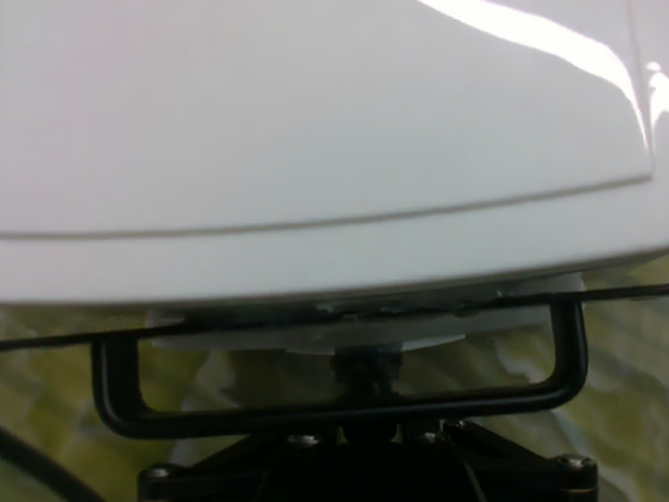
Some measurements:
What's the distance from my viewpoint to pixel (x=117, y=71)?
5.9 in

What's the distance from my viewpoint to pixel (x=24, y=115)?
6.0 in

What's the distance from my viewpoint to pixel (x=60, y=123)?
5.9 in

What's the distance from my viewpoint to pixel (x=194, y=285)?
5.5 in

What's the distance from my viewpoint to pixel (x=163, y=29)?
5.9 in

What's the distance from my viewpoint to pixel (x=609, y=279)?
12.5 in

